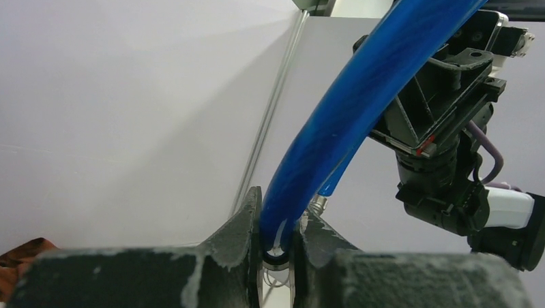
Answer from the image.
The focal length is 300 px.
farther from viewpoint pixel (140, 178) vs pixel (20, 54):
Pixel (140, 178)
measured depth of pixel (362, 169):
91.7 cm
distance from camera to pixel (6, 151):
57.3 cm
pixel (89, 224) camera depth:
73.3 cm
